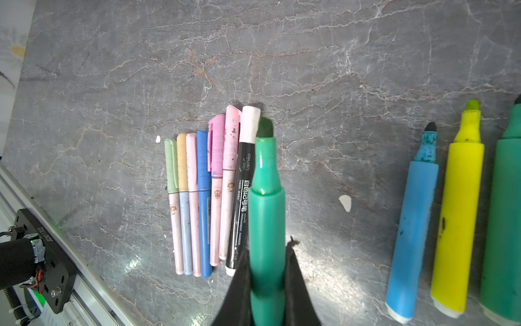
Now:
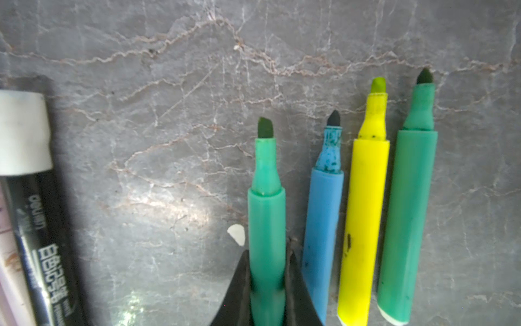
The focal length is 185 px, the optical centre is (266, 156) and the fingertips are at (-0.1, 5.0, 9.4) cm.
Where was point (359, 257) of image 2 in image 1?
[453, 236]
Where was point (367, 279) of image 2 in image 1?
[463, 260]
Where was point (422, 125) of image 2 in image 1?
[519, 134]
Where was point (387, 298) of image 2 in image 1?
[491, 293]
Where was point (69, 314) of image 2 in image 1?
[244, 222]
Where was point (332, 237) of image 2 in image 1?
[426, 211]
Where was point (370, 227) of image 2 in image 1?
[465, 210]
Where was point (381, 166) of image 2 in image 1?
[476, 161]
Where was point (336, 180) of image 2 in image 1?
[431, 167]
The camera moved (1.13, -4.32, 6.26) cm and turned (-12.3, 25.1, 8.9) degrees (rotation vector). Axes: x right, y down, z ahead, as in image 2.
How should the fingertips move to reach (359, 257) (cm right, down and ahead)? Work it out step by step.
Same point in image 1: (453, 236)
Lens distortion: small
Without the rotation = (453, 236) rotated by (12.3, -25.1, -8.9) degrees = (334, 162)
Shift in y = 162 - 257 = -95 px
Pixels from centre = 162 - 156 = 6 px
Depth = (focal length · move down - pixels from centre · move ahead) / shift = (185 · (-4.32) - 6 · 6.26) / (-95) = (-799.2 - 37.56) / (-95) = -836.76 / (-95) = 8.8 cm
Right of the camera ≈ 4.4 cm
Down from the camera ≈ 4.5 cm
Offset = (right, down, depth) - fingertips = (4.4, 4.5, 8.8) - (-0.1, 5.0, 9.4) = (4.5, -0.5, -0.6) cm
Between the fingers? maybe
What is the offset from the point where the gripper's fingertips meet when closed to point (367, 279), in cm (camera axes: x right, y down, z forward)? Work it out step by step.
Same point in image 1: (463, 260)
Lens distortion: small
Without the rotation = (463, 260) rotated by (12.3, -25.1, -8.9) degrees = (339, 177)
Shift in y = 177 - 279 = -102 px
Pixels from centre = 177 - 156 = 21 px
Depth = (focal length · move down - pixels from centre · move ahead) / shift = (185 · (-4.32) - 21 · 6.26) / (-102) = (-799.2 - 131.46) / (-102) = -930.66 / (-102) = 9.1 cm
Right of the camera ≈ 5.0 cm
Down from the camera ≈ 5.7 cm
Offset = (right, down, depth) - fingertips = (5.0, 5.7, 9.1) - (-0.1, 5.0, 9.4) = (5.1, 0.7, -0.3) cm
Between the fingers? no
